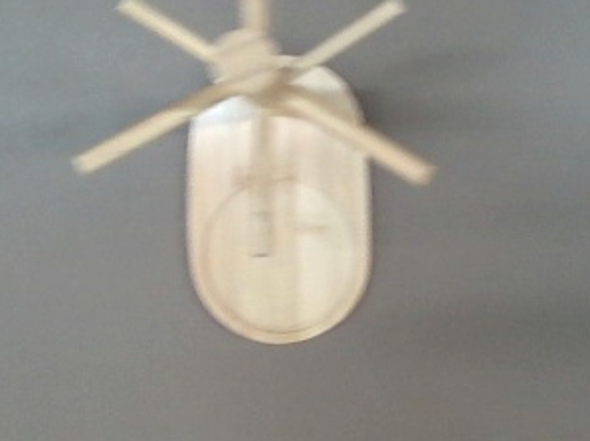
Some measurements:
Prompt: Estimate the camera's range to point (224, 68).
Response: 11.8 inches

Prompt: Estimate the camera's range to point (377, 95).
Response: 23.1 inches

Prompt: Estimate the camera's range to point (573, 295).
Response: 23.6 inches

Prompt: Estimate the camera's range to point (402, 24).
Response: 22.9 inches

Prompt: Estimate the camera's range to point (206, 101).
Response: 13.6 inches

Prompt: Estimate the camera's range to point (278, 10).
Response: 22.9 inches

